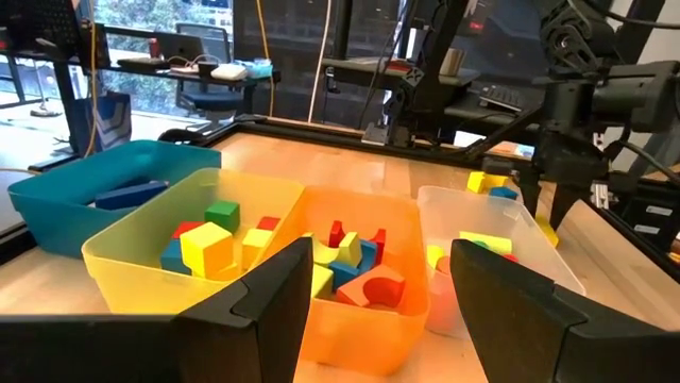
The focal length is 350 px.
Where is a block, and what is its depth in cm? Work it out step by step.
Position in the image: (223, 213)
Endpoints: (209, 206), (239, 220)
Size in pixels = sqrt((239 - 209)^2 + (220 - 206)^2) = 33 px
Physical size: about 3.6 cm
Distance from the camera = focal length * physical size / size in pixels = 350 * 3.6 / 33 = 38.2 cm
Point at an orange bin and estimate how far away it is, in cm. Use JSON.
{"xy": [359, 339], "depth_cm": 24.1}
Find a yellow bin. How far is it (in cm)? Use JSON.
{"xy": [142, 288], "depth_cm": 24.3}
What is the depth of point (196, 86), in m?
2.95
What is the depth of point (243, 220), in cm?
41.7
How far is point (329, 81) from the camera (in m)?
1.13
